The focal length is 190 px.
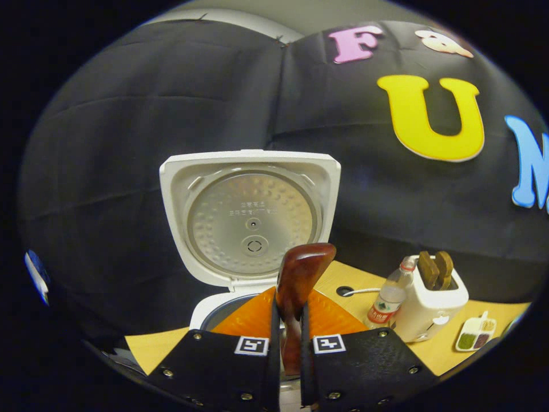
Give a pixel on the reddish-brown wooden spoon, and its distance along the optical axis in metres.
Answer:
(295,280), 0.094 metres

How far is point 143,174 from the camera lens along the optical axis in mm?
499

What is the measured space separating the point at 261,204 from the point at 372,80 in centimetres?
63.4

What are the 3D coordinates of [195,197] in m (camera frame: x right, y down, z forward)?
(-0.105, -0.013, 0.230)

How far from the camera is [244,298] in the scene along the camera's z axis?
285 mm

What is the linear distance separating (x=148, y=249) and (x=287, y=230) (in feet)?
1.885

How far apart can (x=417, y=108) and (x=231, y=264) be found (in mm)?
669

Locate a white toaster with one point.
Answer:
[432,312]

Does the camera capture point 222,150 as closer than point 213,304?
No

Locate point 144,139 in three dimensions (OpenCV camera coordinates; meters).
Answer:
(-0.440, -0.251, 0.468)

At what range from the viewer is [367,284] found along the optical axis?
0.508 meters

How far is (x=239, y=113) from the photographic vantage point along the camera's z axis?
0.695 metres

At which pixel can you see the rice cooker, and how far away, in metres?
(218, 305), 0.253 metres

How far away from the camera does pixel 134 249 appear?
19.94 inches

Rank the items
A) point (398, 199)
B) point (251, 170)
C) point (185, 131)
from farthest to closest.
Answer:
point (185, 131)
point (398, 199)
point (251, 170)

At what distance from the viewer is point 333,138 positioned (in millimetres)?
591

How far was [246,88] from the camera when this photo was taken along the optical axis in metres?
0.678

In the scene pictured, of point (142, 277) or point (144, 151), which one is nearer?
point (144, 151)

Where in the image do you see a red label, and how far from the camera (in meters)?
(389,301), 0.275 meters

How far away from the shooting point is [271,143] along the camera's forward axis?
818 millimetres

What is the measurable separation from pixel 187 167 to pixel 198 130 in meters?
0.511
